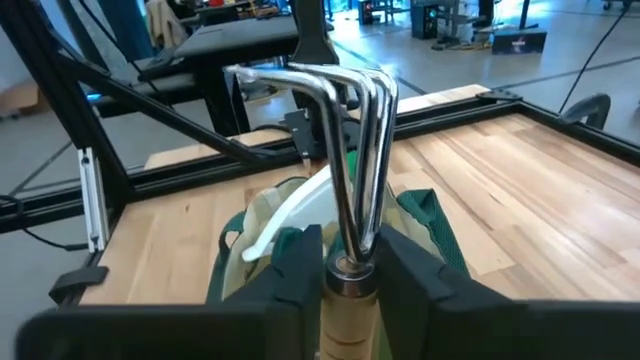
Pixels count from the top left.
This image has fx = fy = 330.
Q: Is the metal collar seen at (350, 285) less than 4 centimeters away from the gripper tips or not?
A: Yes.
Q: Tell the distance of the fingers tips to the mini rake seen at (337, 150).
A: 36 millimeters.
